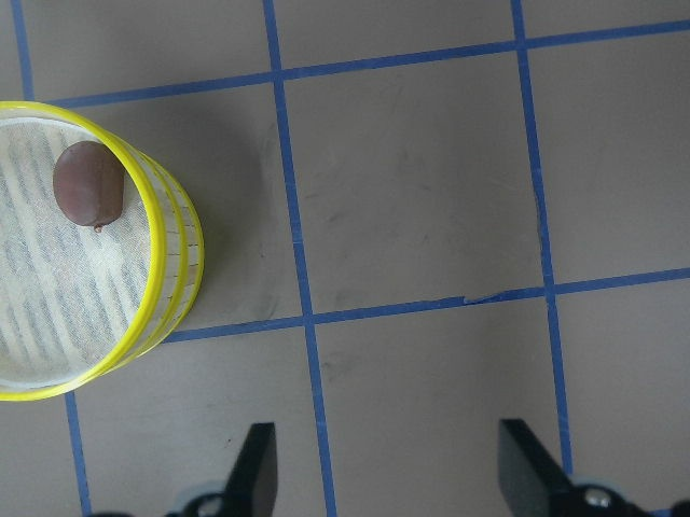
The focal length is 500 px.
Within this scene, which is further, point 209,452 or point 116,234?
point 209,452

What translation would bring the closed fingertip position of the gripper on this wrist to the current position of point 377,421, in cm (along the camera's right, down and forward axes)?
(1.5, 10.4, 33.2)

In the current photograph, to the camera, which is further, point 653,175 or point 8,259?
point 653,175

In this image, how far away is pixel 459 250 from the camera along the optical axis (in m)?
0.484

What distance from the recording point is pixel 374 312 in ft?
1.596

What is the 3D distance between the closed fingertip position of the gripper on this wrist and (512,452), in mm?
41

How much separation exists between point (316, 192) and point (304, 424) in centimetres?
22.9

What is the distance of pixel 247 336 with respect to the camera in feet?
1.599

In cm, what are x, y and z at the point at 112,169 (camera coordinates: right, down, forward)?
(-18.2, -6.5, 38.0)

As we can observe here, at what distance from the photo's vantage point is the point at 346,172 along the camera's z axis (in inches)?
18.92

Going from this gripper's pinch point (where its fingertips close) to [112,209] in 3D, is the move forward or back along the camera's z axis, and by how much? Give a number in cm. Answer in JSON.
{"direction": "forward", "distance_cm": 22.3}

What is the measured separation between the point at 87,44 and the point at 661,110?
555 mm

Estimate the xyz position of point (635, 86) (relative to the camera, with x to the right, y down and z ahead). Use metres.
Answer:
(0.273, -0.163, 0.478)

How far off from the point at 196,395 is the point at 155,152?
24.1cm

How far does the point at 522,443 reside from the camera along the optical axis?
13.2 centimetres

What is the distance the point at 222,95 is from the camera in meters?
0.477

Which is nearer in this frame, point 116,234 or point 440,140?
point 116,234

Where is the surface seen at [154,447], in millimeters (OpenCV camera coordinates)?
(-195, 191, 492)

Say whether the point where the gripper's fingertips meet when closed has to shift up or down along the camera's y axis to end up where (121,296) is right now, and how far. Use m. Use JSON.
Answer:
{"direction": "up", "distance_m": 0.027}

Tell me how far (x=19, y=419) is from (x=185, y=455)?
0.553ft

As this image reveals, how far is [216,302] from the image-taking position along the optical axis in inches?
19.15

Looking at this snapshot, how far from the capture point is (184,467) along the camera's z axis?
493mm

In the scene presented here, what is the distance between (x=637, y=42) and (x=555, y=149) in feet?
0.422

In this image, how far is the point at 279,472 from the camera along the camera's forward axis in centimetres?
49.3

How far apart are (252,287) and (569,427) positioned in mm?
341
